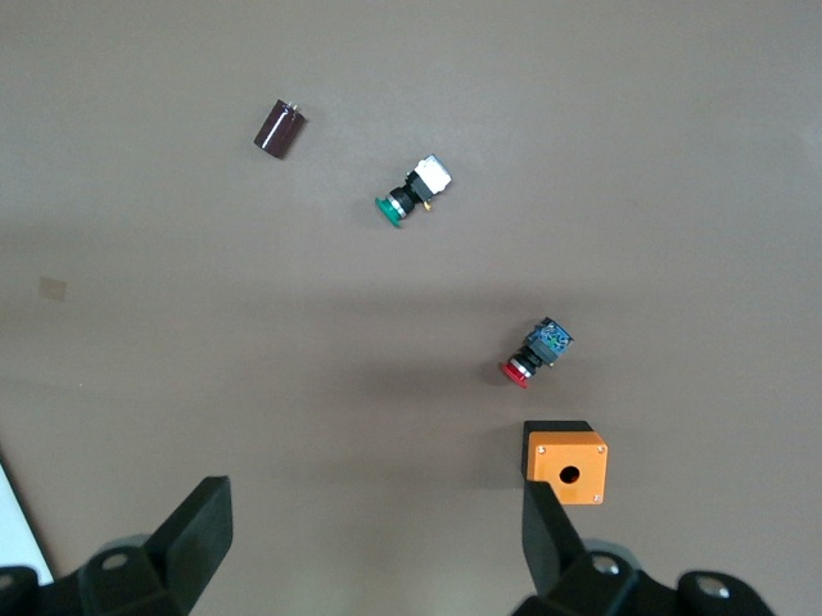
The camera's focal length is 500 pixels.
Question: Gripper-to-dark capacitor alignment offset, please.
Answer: 0.116 m left / 0.208 m up

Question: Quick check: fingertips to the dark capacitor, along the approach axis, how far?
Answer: 0.362 m

